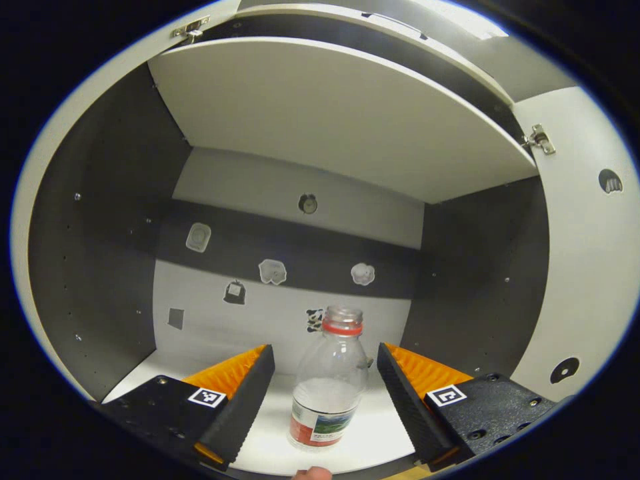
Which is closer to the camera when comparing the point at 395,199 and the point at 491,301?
the point at 491,301

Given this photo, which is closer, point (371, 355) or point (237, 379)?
point (237, 379)

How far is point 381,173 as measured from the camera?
32.7cm

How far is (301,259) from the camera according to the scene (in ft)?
1.08

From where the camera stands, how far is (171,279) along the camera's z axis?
277 mm

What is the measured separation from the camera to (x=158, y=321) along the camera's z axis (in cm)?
26.4

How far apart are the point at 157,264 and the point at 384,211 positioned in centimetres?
40.9

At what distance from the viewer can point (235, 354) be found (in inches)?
11.56

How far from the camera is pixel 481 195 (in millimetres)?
271

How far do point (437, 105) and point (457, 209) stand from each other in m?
0.24

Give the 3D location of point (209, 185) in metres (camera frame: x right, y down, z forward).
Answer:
(-0.178, -0.100, 0.300)

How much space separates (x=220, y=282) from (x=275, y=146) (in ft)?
0.82

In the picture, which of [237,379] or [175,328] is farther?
[175,328]

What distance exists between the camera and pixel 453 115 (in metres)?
0.15

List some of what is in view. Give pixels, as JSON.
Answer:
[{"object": "cabinet", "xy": [102, 233]}, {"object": "bottle", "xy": [329, 387]}]

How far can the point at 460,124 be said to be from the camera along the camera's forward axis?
16.3 cm

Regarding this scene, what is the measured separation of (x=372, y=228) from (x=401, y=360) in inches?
11.01

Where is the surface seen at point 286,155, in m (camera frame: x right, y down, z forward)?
(-0.055, -0.155, 0.318)
